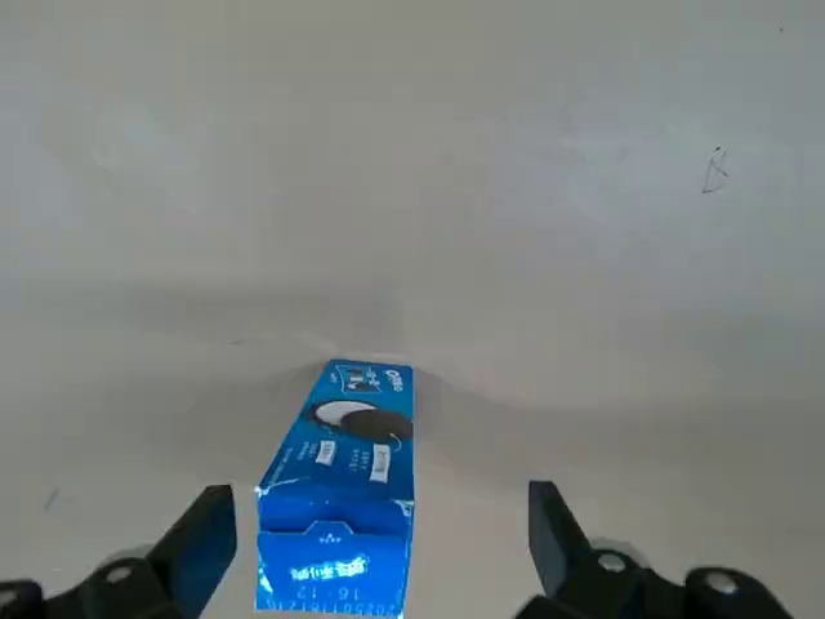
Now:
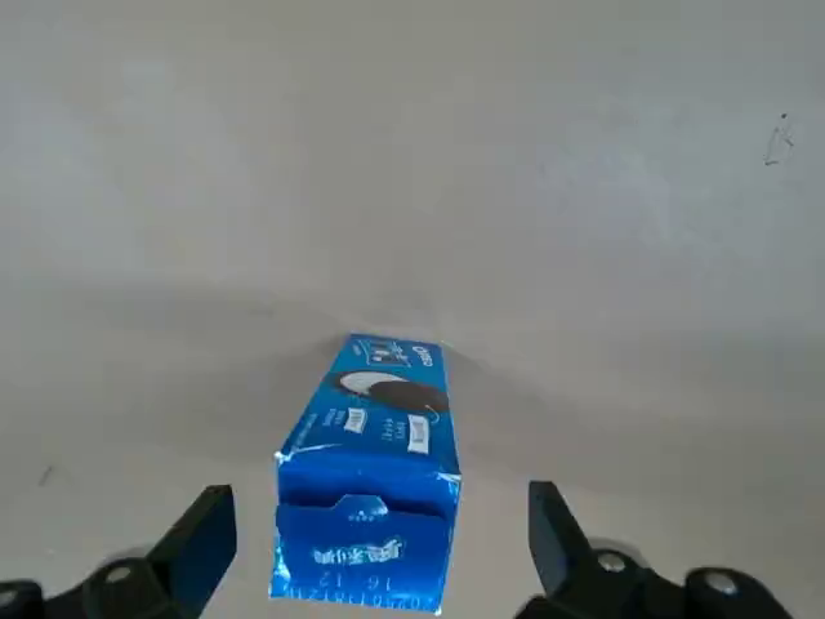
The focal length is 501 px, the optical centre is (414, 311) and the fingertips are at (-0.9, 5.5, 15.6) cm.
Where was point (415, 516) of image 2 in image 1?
[377, 537]
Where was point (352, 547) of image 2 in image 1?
[324, 564]
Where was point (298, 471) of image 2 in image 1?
[275, 502]
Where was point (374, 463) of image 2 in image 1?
[339, 493]
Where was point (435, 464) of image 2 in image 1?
[392, 492]
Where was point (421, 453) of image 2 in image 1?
[381, 482]
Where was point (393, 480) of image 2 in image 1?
[356, 507]
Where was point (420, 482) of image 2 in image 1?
[379, 508]
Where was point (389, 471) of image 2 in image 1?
[353, 499]
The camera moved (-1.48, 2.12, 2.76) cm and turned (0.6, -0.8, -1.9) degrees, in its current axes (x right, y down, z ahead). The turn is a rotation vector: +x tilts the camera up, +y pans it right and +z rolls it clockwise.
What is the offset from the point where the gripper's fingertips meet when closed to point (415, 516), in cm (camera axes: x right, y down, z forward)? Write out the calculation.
Match in image 1: (377, 537)
Lens distortion: small
With the camera's turn undone = (377, 537) rotated by (-0.6, 0.8, 1.9) degrees = (376, 542)
Shift in x = 376 - 415 = -39 px
Pixels from centre = 376 - 414 = -38 px
Depth = (focal length · move right - pixels from centre · move ahead) / shift = (501 · (-1.48) - (-38) · 2.76) / (-39) = (-741.48 - (-104.88)) / (-39) = -636.6 / (-39) = 16.3 cm
Right of the camera = (x - centre x) · depth / focal length = (415 - 414) · 16.3 / 501 = 0.0 cm
Down from the camera = (y - centre y) · depth / focal length = (516 - 311) · 16.3 / 501 = 6.7 cm
Offset = (right, down, depth) - fingertips = (0.0, 6.7, 16.3) - (-0.9, 5.5, 15.6) = (0.9, 1.2, 0.7) cm
Between the fingers? maybe
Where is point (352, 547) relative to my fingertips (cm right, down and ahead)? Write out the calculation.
Match in image 1: (324, 564)
Lens distortion: small
With the camera's turn undone = (324, 564) rotated by (-0.6, 0.8, 1.9) degrees = (322, 567)
Shift in x = 322 - 352 = -30 px
Pixels from centre = 322 - 414 = -92 px
Depth = (focal length · move right - pixels from centre · move ahead) / shift = (501 · (-1.48) - (-92) · 2.76) / (-30) = (-741.48 - (-253.92)) / (-30) = -487.56 / (-30) = 16.3 cm
Right of the camera = (x - centre x) · depth / focal length = (352 - 414) · 16.3 / 501 = -2.0 cm
Down from the camera = (y - centre y) · depth / focal length = (547 - 311) · 16.3 / 501 = 7.7 cm
Offset = (right, down, depth) - fingertips = (-2.0, 7.7, 16.3) - (-0.9, 5.5, 15.6) = (-1.1, 2.2, 0.7) cm
Between the fingers? no
